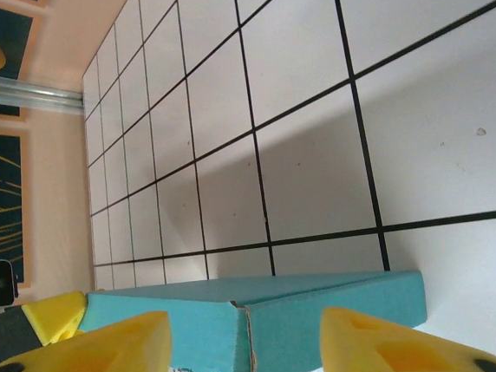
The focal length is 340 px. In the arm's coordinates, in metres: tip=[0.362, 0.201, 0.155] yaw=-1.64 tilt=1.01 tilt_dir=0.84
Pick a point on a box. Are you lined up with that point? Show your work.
Box: pixel (245, 334)
Where the gripper would land if lowered vertically: (453, 275)
Gap right in the image ≈ -0.017 m
Gap up in the image ≈ -0.009 m
Image right, in the arm's axes = (cos(yaw), sin(yaw)) = (cos(-1.64), sin(-1.64)) = (-0.069, -0.998)
Image up, in the arm's axes = (-sin(yaw), cos(yaw)) = (0.998, -0.069)
Move = gap right × image right + gap up × image up = -0.017 × (-0.069, -0.998) + (-0.009) × (0.998, -0.069) = (-0.008, 0.018) m
Goal = tip + move = (0.362, 0.201) + (-0.008, 0.018) = (0.354, 0.219) m
Distance to move = √((-0.008)² + 0.018²) = 0.01970 m
Lined up (within 0.02 m)? 0.01970 < 0.02, so yes
